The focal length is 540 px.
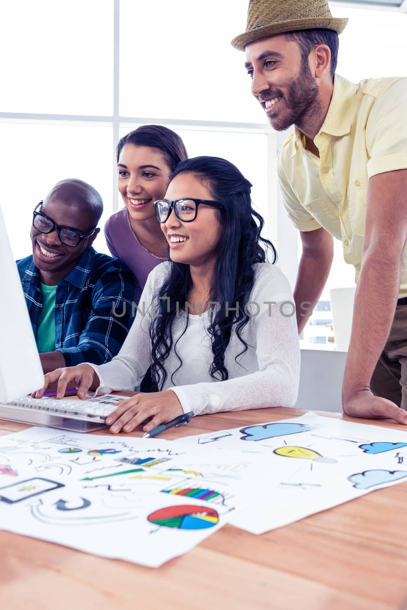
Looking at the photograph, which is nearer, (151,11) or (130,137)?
(130,137)

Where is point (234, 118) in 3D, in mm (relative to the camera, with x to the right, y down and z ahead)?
(230, -1374, 4022)

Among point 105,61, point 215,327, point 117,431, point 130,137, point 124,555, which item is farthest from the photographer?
point 105,61

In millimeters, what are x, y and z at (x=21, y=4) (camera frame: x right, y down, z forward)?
(-1269, -2101, 3831)

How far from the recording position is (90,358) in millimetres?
1538

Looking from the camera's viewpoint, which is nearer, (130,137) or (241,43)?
(241,43)

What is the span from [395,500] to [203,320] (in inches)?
37.9

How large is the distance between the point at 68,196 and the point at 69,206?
3 cm

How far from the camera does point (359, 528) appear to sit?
0.47 meters

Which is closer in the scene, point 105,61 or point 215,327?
point 215,327

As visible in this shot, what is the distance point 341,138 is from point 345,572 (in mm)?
1231

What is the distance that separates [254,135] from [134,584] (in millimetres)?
4037

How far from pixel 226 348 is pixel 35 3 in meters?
3.52

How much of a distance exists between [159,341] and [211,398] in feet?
1.61

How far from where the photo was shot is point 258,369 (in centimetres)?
141

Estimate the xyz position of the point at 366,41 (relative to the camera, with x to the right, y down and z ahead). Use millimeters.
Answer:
(1235, -1989, 4108)

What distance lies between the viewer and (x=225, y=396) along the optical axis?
3.33ft

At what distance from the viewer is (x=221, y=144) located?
4120 mm

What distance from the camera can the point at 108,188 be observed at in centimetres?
377

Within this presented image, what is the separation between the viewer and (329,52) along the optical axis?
144 cm

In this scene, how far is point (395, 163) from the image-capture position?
3.74 ft

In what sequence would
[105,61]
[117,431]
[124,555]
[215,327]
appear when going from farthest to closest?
[105,61] > [215,327] > [117,431] > [124,555]

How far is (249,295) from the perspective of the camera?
1.44 metres
